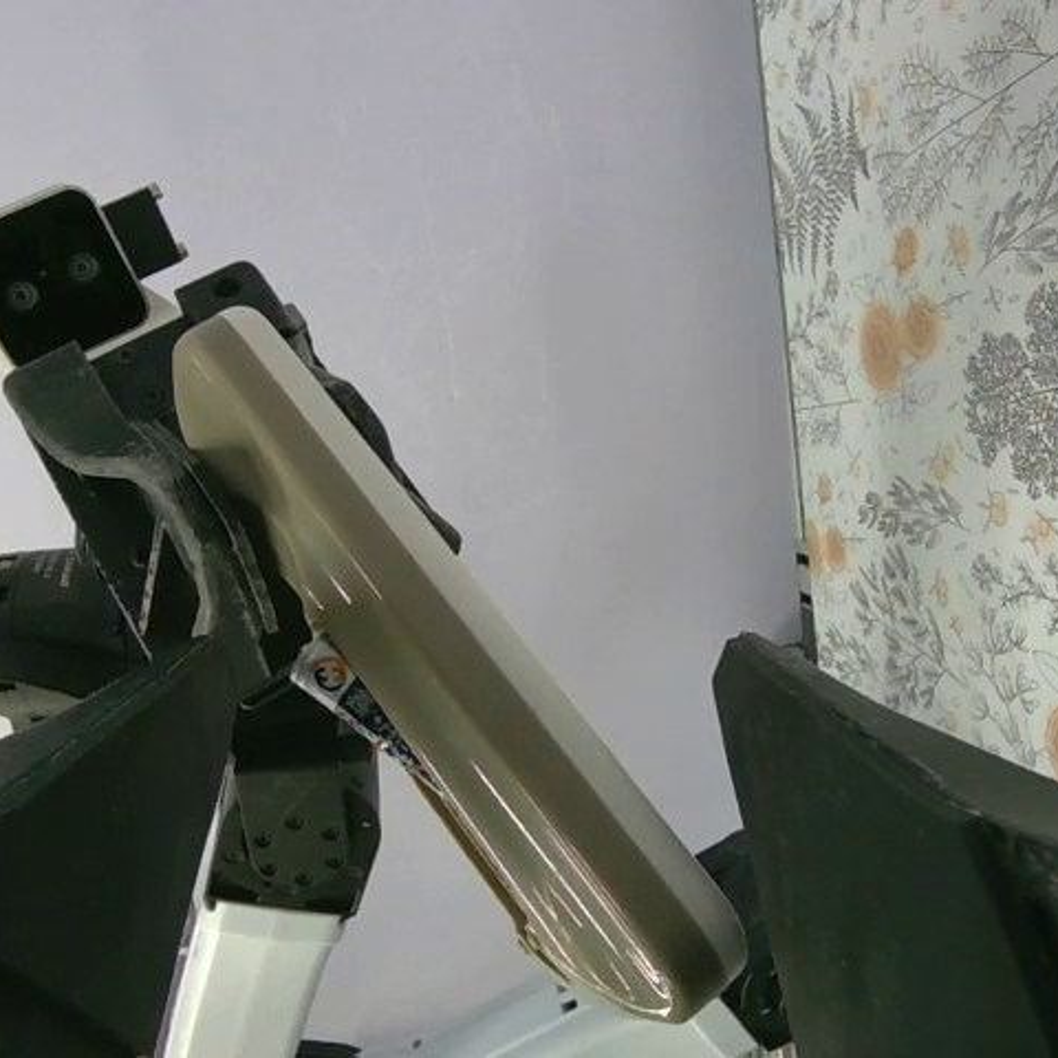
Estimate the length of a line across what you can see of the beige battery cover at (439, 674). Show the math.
True span ≈ 2.3 cm
Endpoints: (389, 714), (507, 622)
Span in the image = √((507 - 389)² + (714 - 622)²) = 150 px
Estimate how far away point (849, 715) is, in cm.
10.5
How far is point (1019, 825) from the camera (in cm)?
7.4
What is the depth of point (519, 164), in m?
0.681
